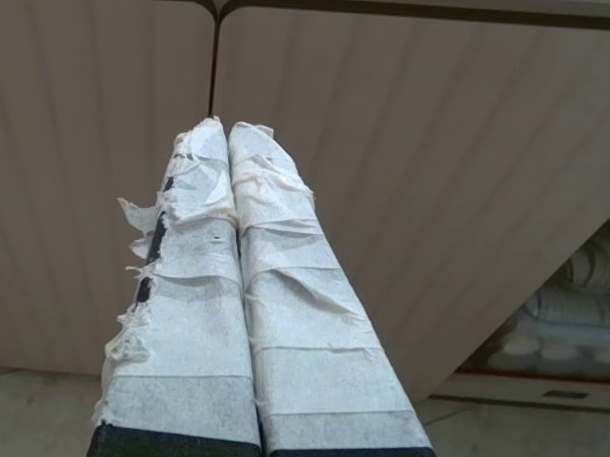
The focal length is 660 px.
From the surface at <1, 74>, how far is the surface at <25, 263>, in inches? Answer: 14.8
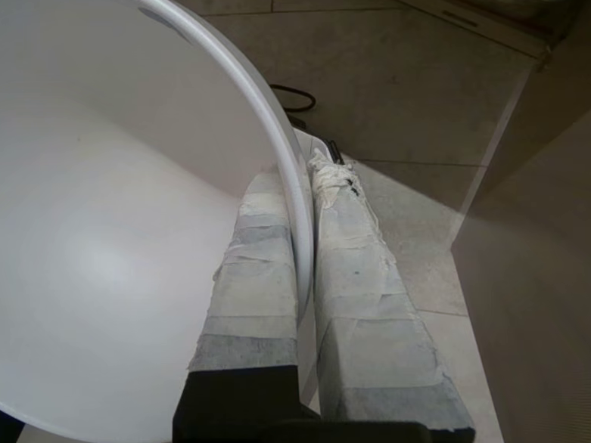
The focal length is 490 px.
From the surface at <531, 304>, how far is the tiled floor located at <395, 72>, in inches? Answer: 30.6
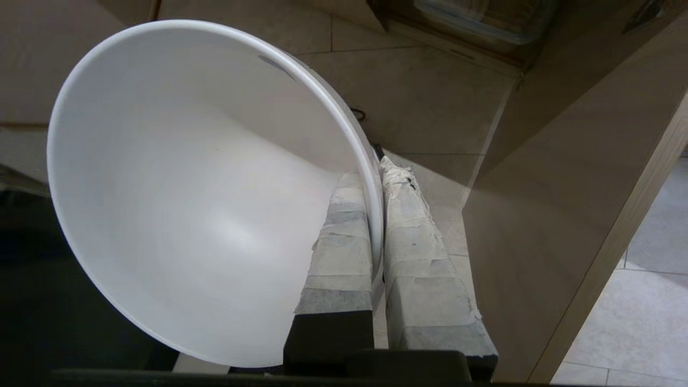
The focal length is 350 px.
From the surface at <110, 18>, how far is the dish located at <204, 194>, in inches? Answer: 57.9
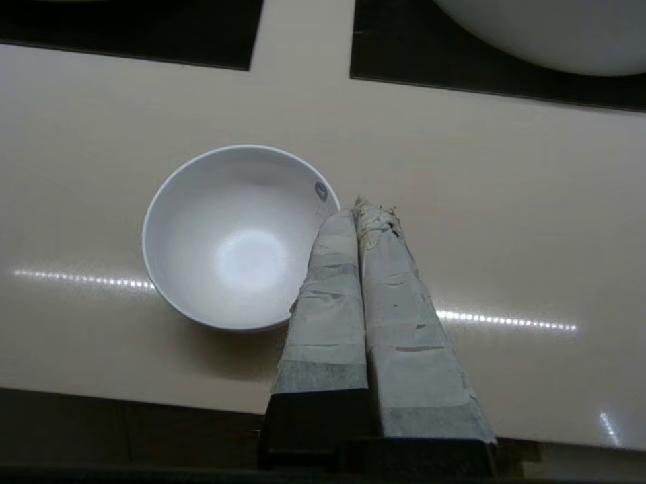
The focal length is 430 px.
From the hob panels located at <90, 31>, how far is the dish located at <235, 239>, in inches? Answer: 9.3
